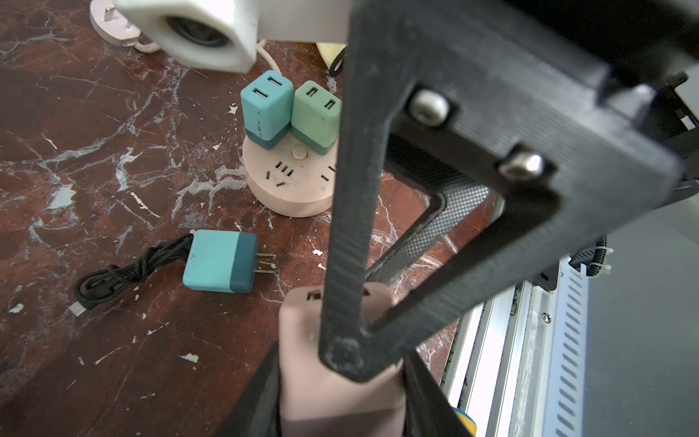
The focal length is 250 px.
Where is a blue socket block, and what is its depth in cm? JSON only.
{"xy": [268, 94], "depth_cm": 19.2}
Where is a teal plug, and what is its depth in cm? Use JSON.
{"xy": [316, 105], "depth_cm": 20.1}
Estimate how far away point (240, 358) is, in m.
0.181
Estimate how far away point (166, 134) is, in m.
0.237
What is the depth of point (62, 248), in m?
0.180
